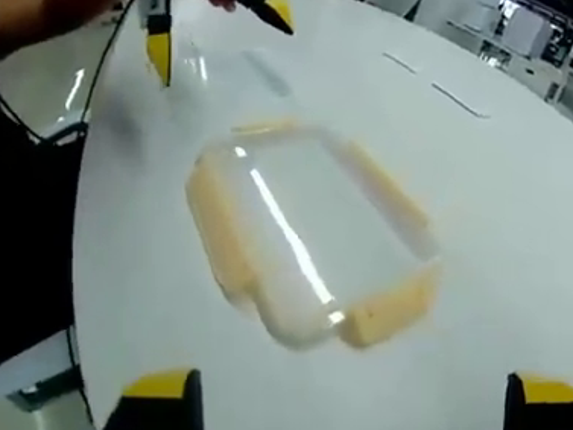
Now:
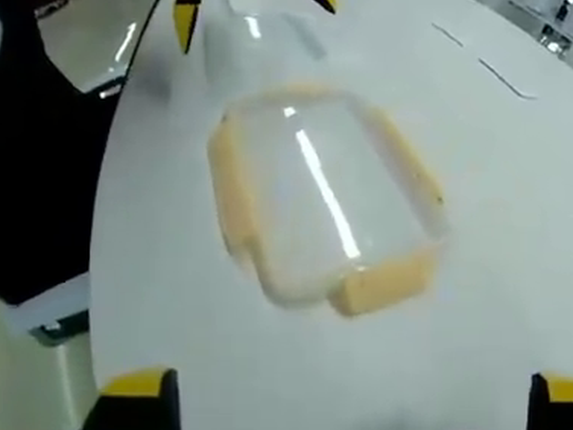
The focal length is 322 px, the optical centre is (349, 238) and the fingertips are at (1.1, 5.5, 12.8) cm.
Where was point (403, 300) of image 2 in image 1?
[410, 325]
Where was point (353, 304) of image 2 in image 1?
[364, 335]
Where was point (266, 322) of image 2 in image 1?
[275, 363]
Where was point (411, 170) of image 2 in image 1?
[393, 199]
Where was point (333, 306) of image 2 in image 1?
[344, 340]
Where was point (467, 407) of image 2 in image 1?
[482, 420]
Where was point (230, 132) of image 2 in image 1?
[208, 173]
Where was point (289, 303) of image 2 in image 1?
[299, 343]
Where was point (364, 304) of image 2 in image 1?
[373, 334]
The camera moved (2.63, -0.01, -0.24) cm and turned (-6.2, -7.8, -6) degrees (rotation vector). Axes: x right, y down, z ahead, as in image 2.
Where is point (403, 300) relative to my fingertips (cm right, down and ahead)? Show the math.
In image 1: (410, 325)
Lens distortion: small
Without the rotation = (410, 325) rotated by (6.2, 7.8, 6) degrees = (447, 299)
Parallax in x = 447 - 403 = 44 px
Pixels from centre = 447 - 349 = 98 px
Depth = (focal length × move right - pixels from centre × move ahead) / parallax = (322 × 2.63 - 98 × (-0.24)) / 44 = (846.86 - (-23.52)) / 44 = 870.38 / 44 = 19.8 cm
Right of the camera ≈ 3.5 cm
Down from the camera ≈ 3.9 cm
From the fingertips = (right, down, depth) - fingertips = (3.5, 3.9, 19.8) - (1.1, 5.5, 12.8) = (2.4, -1.6, 7.0) cm
If I closed now, would that point be between the fingertips? no
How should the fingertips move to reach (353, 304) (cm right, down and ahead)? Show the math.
In image 1: (364, 335)
Lens distortion: small
Without the rotation = (364, 335) rotated by (6.2, 7.8, 6) degrees = (399, 302)
Parallax in x = 399 - 353 = 46 px
Pixels from centre = 399 - 349 = 50 px
Depth = (focal length × move right - pixels from centre × move ahead) / parallax = (322 × 2.63 - 50 × (-0.24)) / 46 = (846.86 - (-12)) / 46 = 858.86 / 46 = 18.7 cm
Right of the camera = (x - centre x) × depth / focal length = (353 - 349) × 18.7 / 322 = 0.2 cm
Down from the camera = (y - centre y) × depth / focal length = (304 - 238) × 18.7 / 322 = 3.8 cm
From the fingertips = (right, down, depth) - fingertips = (0.2, 3.8, 18.7) - (1.1, 5.5, 12.8) = (-0.9, -1.7, 5.9) cm
If I closed now, would that point be between the fingertips? no
